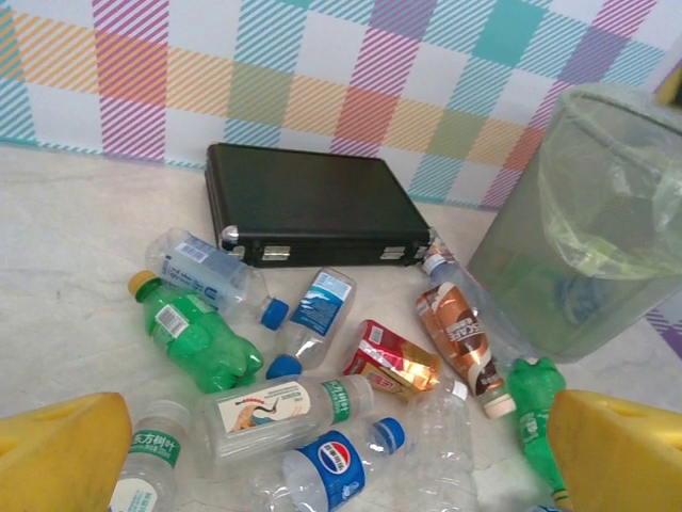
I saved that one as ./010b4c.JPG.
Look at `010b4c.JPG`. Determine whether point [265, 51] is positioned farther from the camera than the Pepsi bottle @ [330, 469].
Yep.

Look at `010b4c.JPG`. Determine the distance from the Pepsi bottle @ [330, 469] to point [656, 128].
24.0 in.

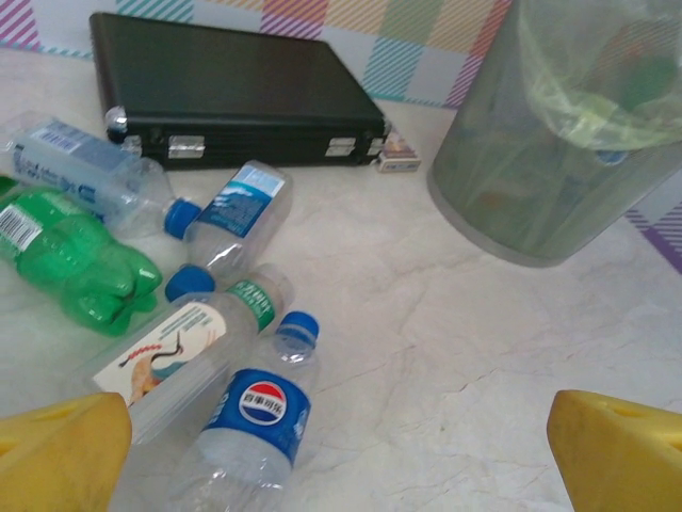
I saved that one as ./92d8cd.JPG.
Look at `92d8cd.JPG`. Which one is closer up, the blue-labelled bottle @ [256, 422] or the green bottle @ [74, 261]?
The blue-labelled bottle.

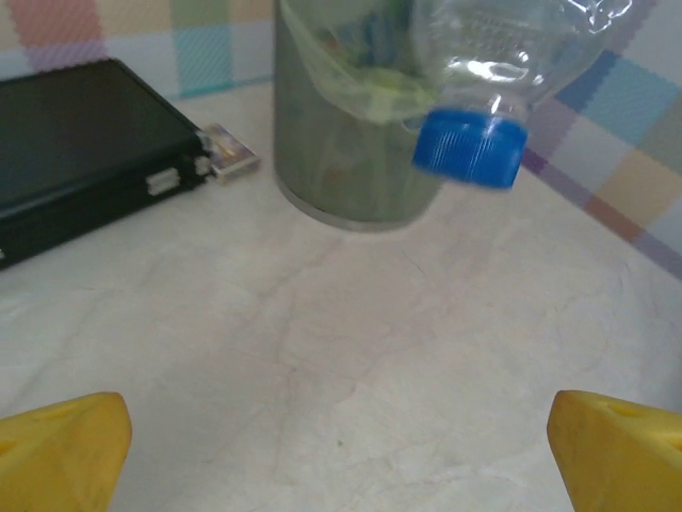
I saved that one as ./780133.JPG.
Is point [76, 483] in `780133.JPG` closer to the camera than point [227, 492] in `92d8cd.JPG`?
Yep.

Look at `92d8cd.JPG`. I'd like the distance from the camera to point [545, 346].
16.3 in.

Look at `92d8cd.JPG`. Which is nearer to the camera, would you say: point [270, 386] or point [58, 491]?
Point [58, 491].

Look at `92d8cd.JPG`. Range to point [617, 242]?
23.4 in.

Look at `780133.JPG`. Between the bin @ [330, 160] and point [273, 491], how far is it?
11.4 in.

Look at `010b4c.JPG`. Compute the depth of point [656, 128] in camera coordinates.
22.3 in.

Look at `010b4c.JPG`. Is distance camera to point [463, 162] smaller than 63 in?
Yep.

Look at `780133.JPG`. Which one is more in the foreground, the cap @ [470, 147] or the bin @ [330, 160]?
The cap.

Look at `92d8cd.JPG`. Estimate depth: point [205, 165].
16.6 in.

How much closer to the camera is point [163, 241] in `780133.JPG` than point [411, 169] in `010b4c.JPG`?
13.7 in.

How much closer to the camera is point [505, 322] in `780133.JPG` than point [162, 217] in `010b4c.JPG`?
4.6 in.

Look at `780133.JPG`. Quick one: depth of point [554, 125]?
25.8 in.

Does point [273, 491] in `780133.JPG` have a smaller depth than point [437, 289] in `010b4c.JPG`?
Yep.

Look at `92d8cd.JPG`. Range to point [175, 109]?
14.9 in.

